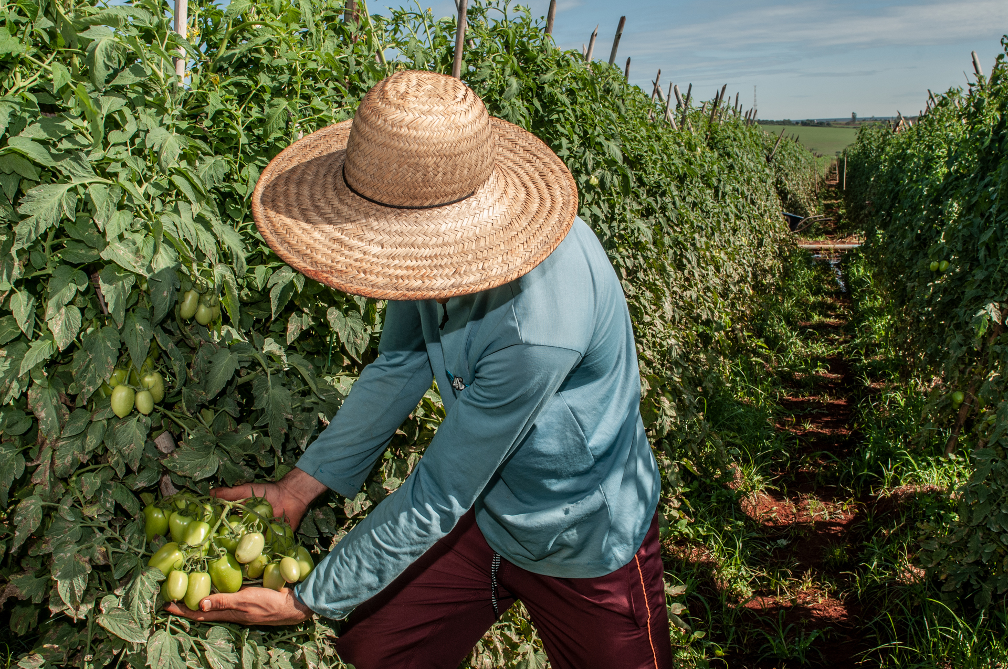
depth from camera for the straw hat located at (416, 195)
(in cm) No need to be exact. Say it as you would aloud. Answer: One hundred eighteen centimetres
How far would I have to move to get from the hat crown located at (418, 141) to the shirt sleeve located at (441, 478) in a straight line? (in cm) No need to be exact. Say it as you would aloud. Answer: Forty-four centimetres
What's the distance to the shirt sleeve located at (441, 478) from the camera position? (in cm) No need to be exact. Say it as you would aloud. Answer: One hundred twenty-six centimetres
The drawstring cord located at (494, 583) or the hat crown located at (418, 141), which one's closer? Answer: The hat crown
